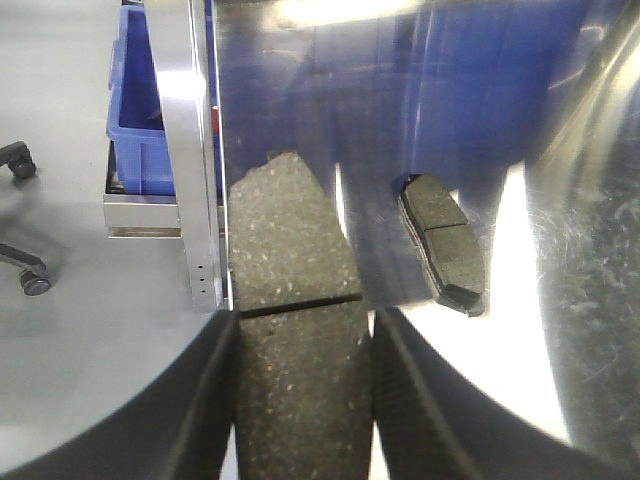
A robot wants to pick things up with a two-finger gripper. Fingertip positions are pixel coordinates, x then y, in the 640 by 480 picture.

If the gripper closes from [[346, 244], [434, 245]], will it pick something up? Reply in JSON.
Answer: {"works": false, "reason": "finger_hits_object"}

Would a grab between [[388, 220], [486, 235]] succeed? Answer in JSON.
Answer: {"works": true}

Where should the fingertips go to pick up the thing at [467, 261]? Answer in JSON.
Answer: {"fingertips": [[403, 241], [479, 231]]}

